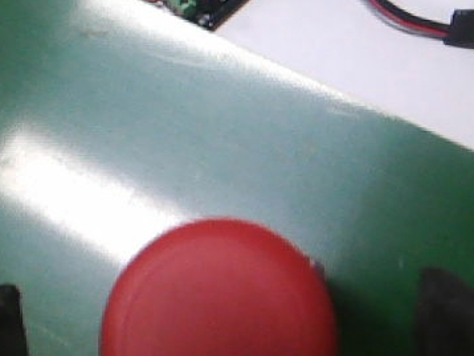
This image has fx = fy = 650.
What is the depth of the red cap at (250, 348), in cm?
10.7
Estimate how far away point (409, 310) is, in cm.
16.9
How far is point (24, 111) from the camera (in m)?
0.196
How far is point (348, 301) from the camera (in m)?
0.172
